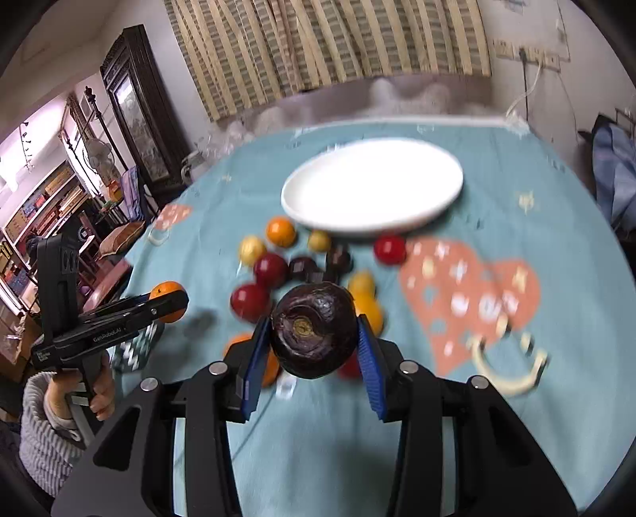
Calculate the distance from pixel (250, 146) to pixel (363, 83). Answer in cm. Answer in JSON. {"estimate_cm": 62.3}
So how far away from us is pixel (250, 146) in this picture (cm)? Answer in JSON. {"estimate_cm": 70.6}
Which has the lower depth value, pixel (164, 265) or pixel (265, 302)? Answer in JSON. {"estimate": "pixel (265, 302)"}
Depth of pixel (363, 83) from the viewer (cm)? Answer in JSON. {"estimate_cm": 87.3}
